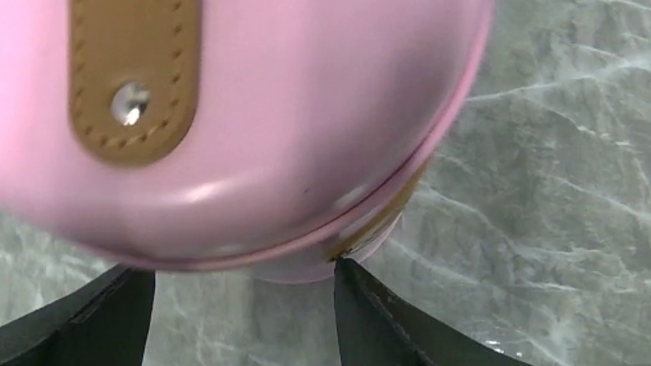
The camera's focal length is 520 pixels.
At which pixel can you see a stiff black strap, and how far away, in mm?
This photo doesn't show any stiff black strap.

